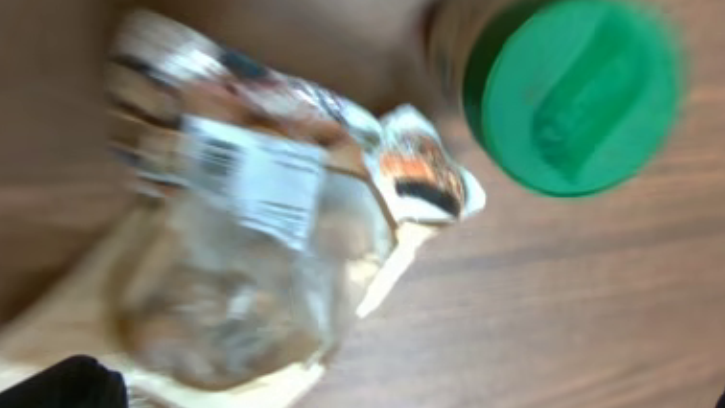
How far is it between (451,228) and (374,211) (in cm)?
4.7

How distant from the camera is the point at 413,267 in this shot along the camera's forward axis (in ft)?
0.990

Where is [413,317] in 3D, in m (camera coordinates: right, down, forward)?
(0.026, 0.057, 0.315)

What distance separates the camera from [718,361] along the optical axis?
0.351m

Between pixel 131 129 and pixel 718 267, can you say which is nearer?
pixel 131 129

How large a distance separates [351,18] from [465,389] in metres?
0.207

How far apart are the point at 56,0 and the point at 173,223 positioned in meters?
0.099

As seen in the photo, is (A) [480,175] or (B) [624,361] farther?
(B) [624,361]

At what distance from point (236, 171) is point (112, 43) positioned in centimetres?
7.7

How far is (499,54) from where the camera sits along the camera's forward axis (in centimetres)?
17.4

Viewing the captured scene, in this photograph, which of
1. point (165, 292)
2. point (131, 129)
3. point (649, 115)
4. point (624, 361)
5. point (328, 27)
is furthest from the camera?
point (624, 361)

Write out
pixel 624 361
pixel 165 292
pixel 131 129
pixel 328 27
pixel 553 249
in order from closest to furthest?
pixel 131 129 < pixel 328 27 < pixel 165 292 < pixel 553 249 < pixel 624 361

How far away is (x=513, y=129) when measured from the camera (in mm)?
184

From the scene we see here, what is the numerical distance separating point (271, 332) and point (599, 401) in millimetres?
205

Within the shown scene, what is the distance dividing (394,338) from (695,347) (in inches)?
6.95

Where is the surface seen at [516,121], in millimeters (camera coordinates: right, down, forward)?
(47, -25, 184)

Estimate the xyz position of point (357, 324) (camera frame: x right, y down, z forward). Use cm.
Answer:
(-0.2, 6.0, 31.3)

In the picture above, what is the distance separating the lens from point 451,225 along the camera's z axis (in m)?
0.290

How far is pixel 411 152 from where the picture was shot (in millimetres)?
255

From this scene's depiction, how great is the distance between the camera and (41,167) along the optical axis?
0.264m

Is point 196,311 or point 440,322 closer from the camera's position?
point 196,311

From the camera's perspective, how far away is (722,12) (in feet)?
0.852

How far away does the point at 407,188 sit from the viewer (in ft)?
0.879
